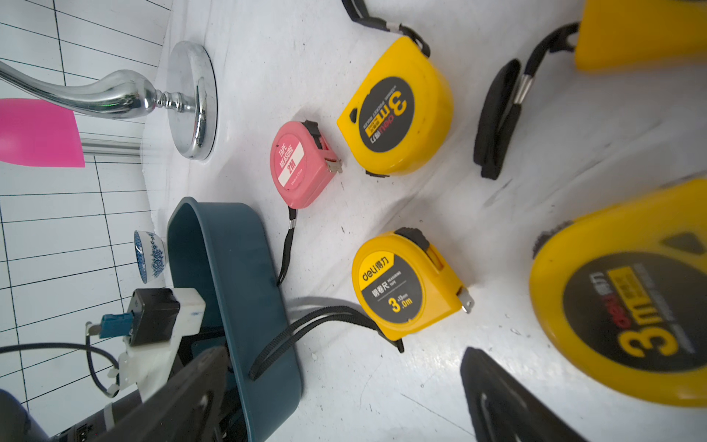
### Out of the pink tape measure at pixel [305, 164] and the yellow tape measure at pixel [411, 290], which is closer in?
The yellow tape measure

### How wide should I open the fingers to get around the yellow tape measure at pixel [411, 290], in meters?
0.057 meters

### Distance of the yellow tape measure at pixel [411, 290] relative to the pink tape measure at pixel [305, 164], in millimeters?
112 millimeters

